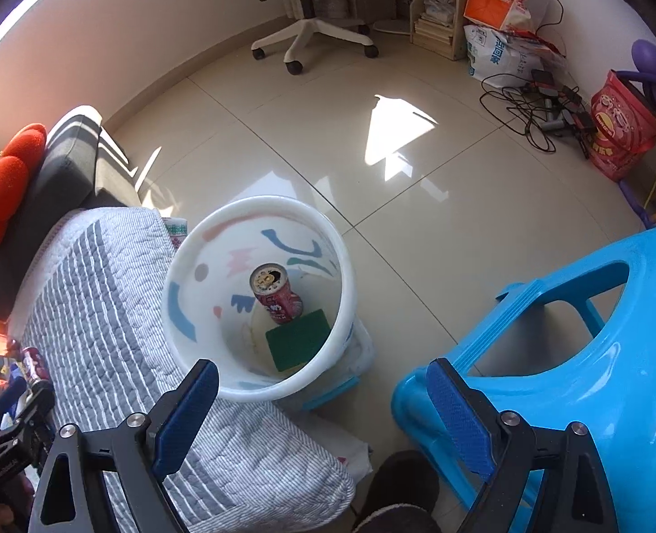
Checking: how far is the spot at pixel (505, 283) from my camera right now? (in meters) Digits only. 0.497
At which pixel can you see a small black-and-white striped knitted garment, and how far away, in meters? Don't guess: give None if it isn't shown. None
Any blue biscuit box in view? no
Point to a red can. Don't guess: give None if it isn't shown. (276, 295)
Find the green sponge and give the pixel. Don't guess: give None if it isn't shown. (299, 340)
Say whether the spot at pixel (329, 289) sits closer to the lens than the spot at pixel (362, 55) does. yes
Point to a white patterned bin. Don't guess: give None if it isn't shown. (177, 311)
